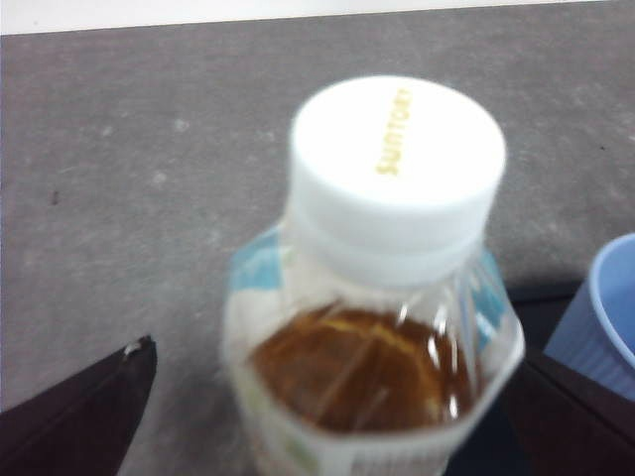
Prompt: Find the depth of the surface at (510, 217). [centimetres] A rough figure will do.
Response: 34 cm.

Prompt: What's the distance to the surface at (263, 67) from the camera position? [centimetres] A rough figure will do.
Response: 47 cm.

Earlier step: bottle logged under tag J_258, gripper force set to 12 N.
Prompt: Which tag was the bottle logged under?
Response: J_258

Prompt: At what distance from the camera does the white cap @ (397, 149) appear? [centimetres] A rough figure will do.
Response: 13 cm.

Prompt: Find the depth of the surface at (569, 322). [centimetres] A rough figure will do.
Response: 18 cm.

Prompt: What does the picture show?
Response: A white-capped plastic bottle holding brown liquid stands between two dark gripper fingers on a grey surface, with part of a blue container at the right.

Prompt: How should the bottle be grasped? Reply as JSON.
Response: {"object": "bottle", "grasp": "around the sides of the body", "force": "gentle but firm", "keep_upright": true}

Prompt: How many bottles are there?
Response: One bottle

